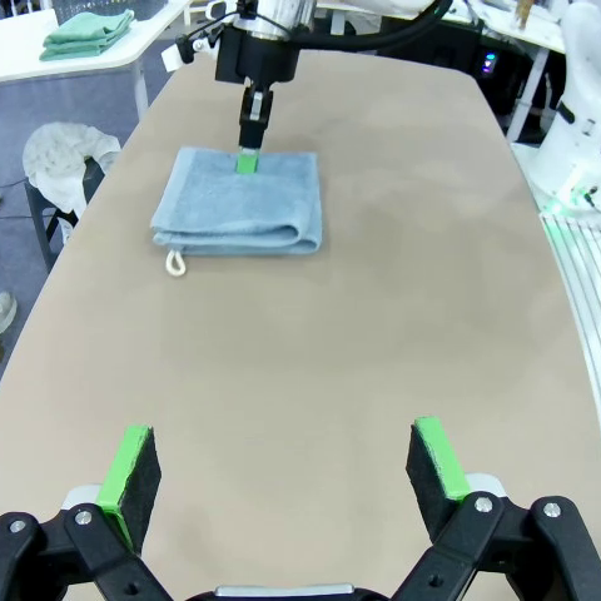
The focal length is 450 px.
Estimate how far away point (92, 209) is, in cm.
53.3
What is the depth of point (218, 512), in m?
0.329
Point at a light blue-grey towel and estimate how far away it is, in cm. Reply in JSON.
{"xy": [215, 212], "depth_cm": 51.5}
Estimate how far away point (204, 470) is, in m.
0.349
